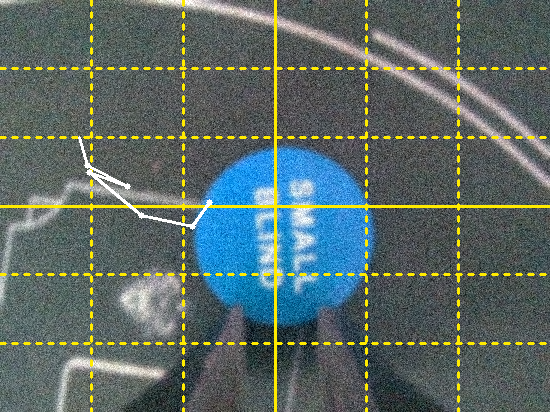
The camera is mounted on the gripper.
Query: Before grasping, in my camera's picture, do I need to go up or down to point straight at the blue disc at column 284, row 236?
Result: Up
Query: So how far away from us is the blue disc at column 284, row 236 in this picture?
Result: 8.8 centimetres
